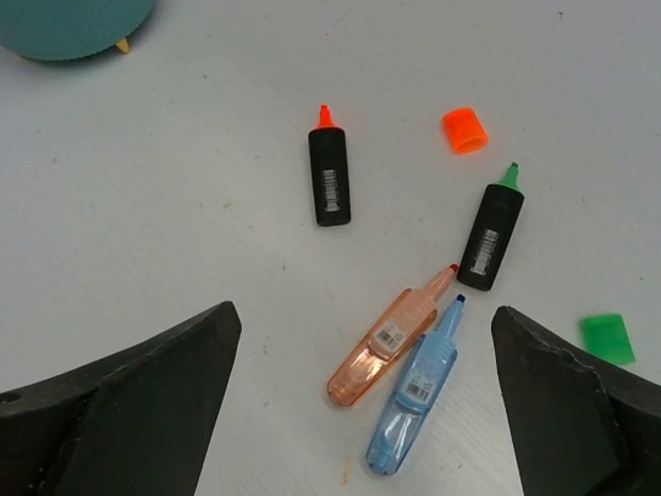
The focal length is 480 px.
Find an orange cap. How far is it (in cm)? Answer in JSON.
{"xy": [466, 134], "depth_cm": 35.3}
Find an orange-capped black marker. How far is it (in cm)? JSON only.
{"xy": [328, 138], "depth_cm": 34.7}
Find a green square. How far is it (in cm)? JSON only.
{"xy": [605, 334], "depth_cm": 29.4}
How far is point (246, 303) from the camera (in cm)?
31.6
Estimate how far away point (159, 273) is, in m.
0.33
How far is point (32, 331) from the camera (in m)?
0.31
